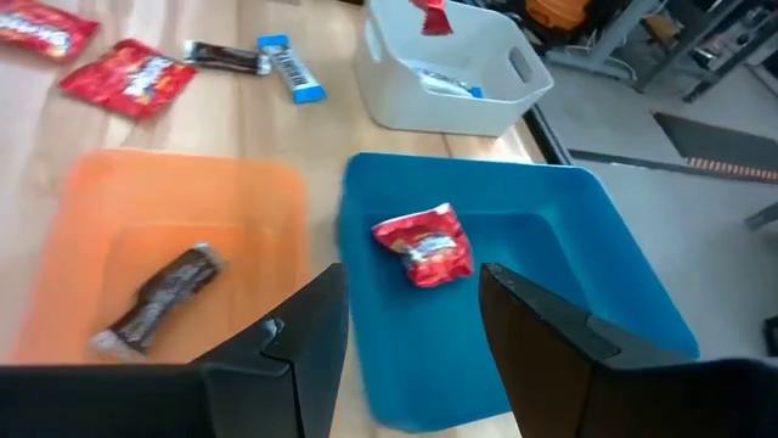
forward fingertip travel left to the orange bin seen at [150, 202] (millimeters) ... 151
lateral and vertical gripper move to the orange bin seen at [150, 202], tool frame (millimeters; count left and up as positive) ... [+169, -27]
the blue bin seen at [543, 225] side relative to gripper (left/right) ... right
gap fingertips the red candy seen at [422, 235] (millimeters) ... 222
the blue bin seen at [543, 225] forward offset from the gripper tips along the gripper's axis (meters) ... 0.286
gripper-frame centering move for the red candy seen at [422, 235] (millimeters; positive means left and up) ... [-17, -75]
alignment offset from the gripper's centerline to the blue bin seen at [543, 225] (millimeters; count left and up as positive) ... [-150, -97]
